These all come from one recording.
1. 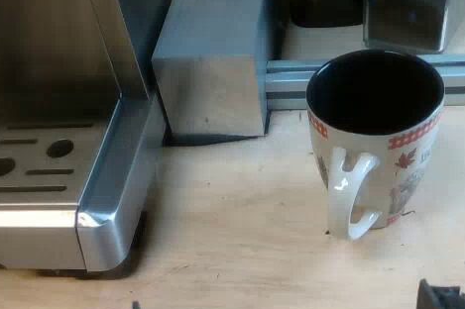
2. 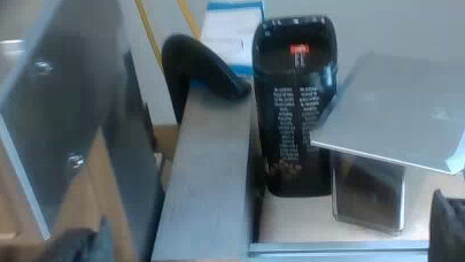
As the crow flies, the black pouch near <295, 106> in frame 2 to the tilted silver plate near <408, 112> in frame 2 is 10.7 centimetres.
